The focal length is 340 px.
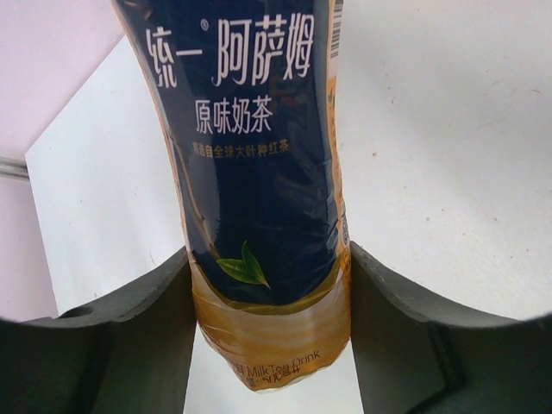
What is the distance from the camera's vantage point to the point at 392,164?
340mm

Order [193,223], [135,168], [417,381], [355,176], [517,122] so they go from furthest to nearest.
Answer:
1. [135,168]
2. [355,176]
3. [517,122]
4. [193,223]
5. [417,381]

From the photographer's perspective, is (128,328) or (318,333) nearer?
(128,328)

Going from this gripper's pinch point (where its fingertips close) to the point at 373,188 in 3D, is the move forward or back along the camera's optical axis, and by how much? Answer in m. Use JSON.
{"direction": "forward", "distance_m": 0.197}

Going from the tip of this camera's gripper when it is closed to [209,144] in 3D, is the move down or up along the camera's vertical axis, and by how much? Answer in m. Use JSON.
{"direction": "up", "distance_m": 0.033}

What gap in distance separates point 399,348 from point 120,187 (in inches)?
21.72

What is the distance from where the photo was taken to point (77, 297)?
565mm

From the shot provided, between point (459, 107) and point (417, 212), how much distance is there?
0.11 m

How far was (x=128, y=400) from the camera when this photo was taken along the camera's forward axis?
77 mm

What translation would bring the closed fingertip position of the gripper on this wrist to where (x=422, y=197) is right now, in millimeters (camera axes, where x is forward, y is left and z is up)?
(173, -139, 30)

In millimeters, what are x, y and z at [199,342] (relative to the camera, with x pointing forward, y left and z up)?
(430, 102, -171)

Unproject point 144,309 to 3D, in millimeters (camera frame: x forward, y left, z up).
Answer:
(85, 34, -25)

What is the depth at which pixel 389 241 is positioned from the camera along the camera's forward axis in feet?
1.09

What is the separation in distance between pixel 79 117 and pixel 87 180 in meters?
0.13

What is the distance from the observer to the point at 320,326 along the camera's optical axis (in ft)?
0.36

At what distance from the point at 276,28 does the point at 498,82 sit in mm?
317

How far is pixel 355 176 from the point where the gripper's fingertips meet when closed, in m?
0.23

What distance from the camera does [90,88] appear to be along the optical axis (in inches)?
24.38

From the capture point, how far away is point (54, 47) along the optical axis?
56.1cm

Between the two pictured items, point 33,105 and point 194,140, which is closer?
point 194,140

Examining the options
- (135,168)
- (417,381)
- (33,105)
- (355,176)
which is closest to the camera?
(417,381)

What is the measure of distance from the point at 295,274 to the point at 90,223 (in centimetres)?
57.4

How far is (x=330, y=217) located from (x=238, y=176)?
0.101ft

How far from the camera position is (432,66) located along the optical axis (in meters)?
0.33

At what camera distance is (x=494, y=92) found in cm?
30.3

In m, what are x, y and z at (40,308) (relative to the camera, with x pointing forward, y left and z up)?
(0.620, 0.444, -0.183)

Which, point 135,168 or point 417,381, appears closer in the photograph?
point 417,381
